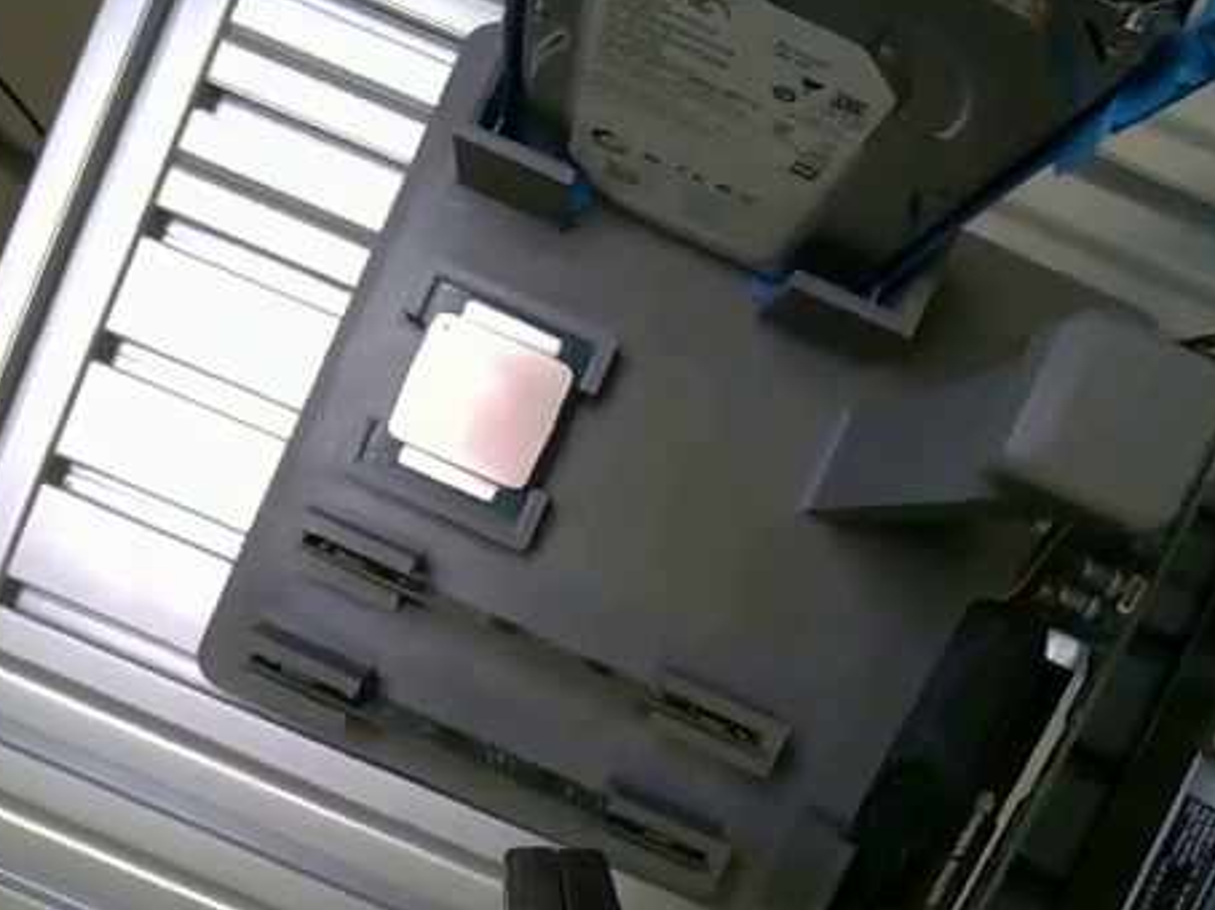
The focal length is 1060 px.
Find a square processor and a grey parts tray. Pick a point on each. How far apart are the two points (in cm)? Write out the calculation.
Square processor: pixel (483, 397), depth ≈ 28.8 cm
Grey parts tray: pixel (638, 657), depth ≈ 30.2 cm
Gap in the image plane ≈ 8.4 cm
Depth gap = 30.2 − 28.8 = 1.4 cm
Straight-line distance = √(gap in the image plane² + depth gap²) = √(8.4² + 1.4²) = 8.5 cm
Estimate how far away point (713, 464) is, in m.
0.30
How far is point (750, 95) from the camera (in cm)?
20.7
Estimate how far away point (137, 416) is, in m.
0.31
